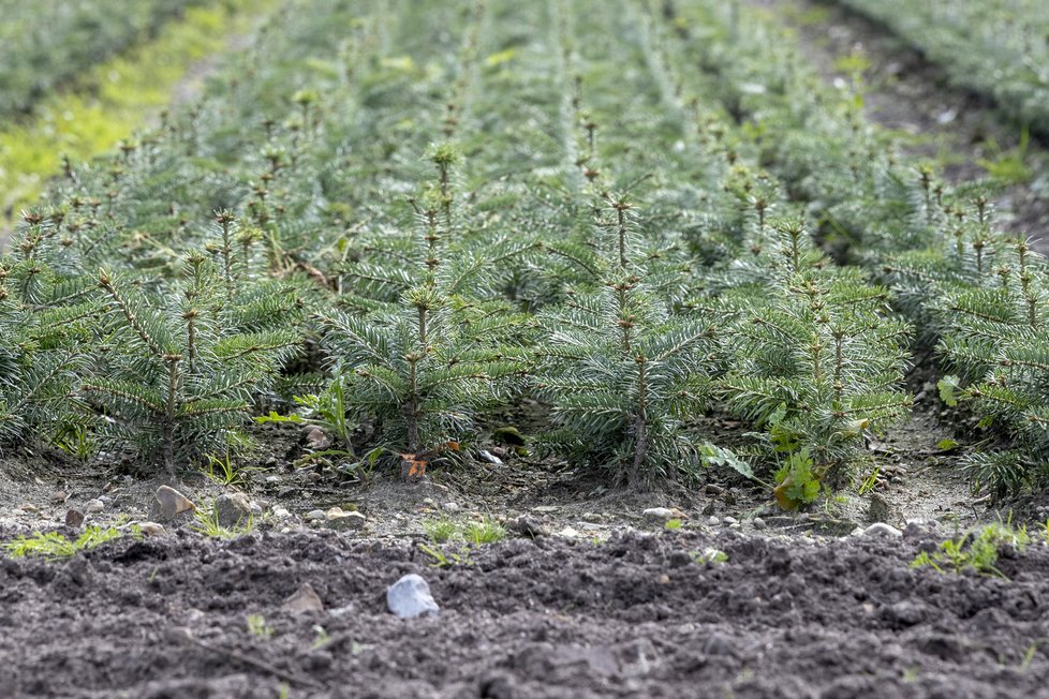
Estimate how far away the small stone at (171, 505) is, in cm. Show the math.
Opposite edges: (153, 506), (195, 506)
Real size ≈ 11.3 cm
Size in the image = 195 - 153 = 42 px
Focal length ≈ 2360 px
Depth = focal length * real size / size in the image = 2360 * 11.3 / 42 = 635.0 cm
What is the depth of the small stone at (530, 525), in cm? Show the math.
Opposite edges: (507, 519), (549, 533)
Real size ≈ 11.6 cm
Size in the image = sqrt((549 - 507)^2 + (533 - 519)^2) = 44 px
Depth = focal length * real size / size in the image = 2360 * 11.6 / 44 = 622.2 cm
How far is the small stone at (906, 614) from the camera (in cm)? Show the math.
Opposite edges: (882, 619), (924, 606)
Real size ≈ 9.2 cm
Size in the image = sqrt((924 - 882)^2 + (619 - 606)^2) = 44 px
Depth = focal length * real size / size in the image = 2360 * 9.2 / 44 = 493.5 cm
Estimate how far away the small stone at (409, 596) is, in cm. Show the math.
Opposite edges: (387, 604), (438, 604)
Real size ≈ 11.2 cm
Size in the image = 438 - 387 = 51 px
Depth = focal length * real size / size in the image = 2360 * 11.2 / 51 = 518.3 cm
